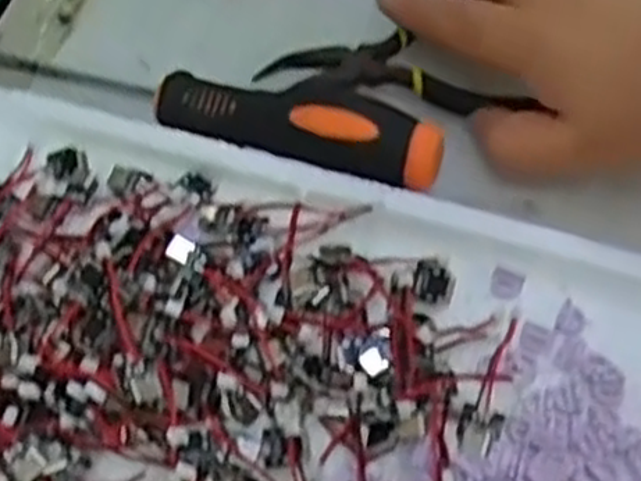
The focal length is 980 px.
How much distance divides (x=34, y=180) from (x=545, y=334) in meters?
0.178

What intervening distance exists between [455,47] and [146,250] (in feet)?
0.457

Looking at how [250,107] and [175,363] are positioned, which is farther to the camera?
[250,107]

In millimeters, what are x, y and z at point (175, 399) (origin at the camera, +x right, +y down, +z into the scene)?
(-42, 46, 284)

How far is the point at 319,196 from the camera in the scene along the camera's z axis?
0.329 meters

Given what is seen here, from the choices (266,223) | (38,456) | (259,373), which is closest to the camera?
(38,456)

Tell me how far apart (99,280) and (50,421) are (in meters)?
0.044

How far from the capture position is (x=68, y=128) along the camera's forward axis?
0.350 m

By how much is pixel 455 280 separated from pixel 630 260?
5.7cm

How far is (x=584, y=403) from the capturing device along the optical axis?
0.951 ft

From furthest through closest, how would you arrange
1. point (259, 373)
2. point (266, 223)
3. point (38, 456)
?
point (266, 223)
point (259, 373)
point (38, 456)

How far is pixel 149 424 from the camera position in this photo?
282 mm

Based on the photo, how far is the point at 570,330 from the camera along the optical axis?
30.6 cm

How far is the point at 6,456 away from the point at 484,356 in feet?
0.466

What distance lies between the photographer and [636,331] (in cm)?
30.4

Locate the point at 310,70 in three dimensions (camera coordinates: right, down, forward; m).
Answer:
(-0.004, -0.065, 0.379)

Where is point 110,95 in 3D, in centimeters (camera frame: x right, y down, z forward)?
(-7.9, -5.5, 37.6)

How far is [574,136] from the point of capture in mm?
334

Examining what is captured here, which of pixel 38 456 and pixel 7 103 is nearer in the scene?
pixel 38 456

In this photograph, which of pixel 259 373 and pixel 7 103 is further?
pixel 7 103

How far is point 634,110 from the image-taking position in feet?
1.075

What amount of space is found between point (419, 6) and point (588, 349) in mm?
149

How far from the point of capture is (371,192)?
12.93 inches
